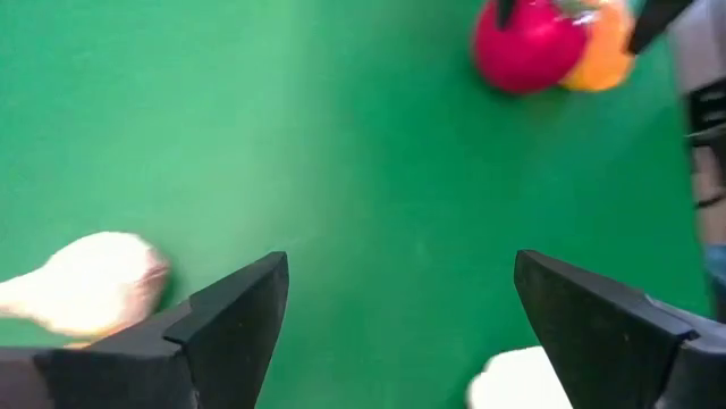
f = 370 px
**Question:** The surface at <656, 203> or the surface at <643, 330>, which one's closer?
Options: the surface at <643, 330> | the surface at <656, 203>
**Answer:** the surface at <643, 330>

**Question:** Give me the depth of the surface at <248, 201>.
Options: 0.194 m | 0.088 m | 0.427 m | 0.939 m
**Answer:** 0.194 m

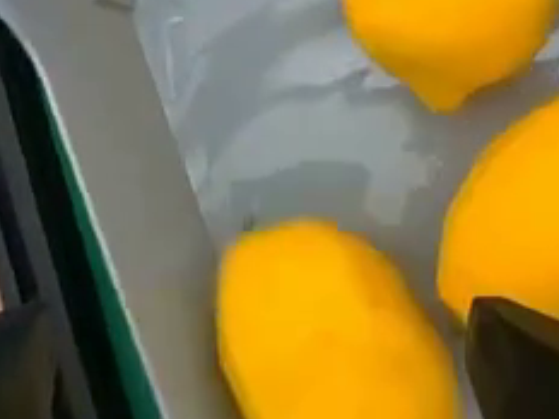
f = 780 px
**Question:** Give me the depth of the surface at <480, 10>.
Options: 0.155 m | 0.094 m
**Answer:** 0.155 m

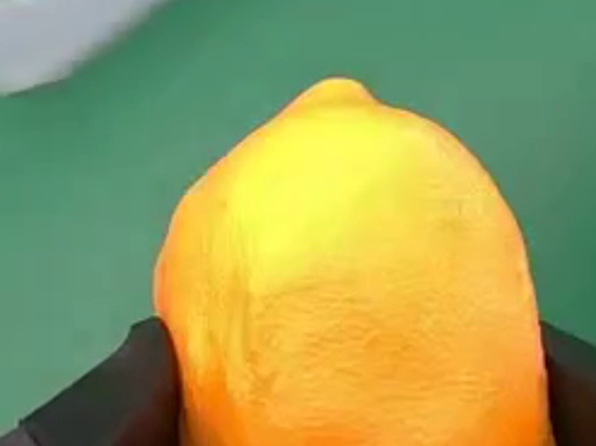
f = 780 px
**Question:** Give me the depth of the surface at <117, 394>.
Options: 0.081 m | 0.027 m | 0.047 m | 0.140 m
**Answer:** 0.081 m

